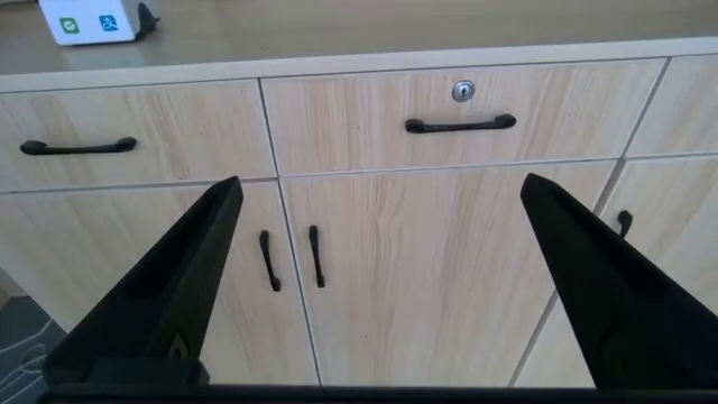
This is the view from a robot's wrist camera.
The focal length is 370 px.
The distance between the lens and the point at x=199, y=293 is 3 in.
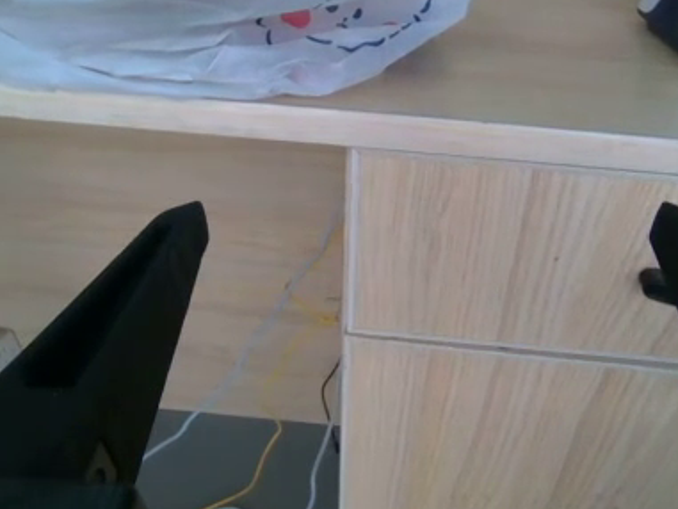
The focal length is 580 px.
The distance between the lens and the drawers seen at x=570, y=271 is 12 in.
